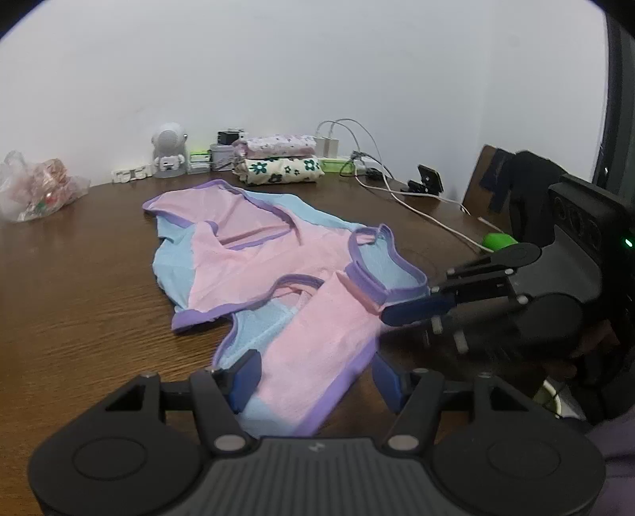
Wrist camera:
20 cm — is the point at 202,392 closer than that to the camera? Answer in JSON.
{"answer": true}
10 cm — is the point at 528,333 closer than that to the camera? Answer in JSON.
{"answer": false}
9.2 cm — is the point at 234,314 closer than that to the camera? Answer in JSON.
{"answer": false}
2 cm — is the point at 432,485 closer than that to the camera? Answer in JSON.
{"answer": false}
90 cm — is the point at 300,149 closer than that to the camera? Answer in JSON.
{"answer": true}
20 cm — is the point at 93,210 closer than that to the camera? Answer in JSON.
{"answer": false}
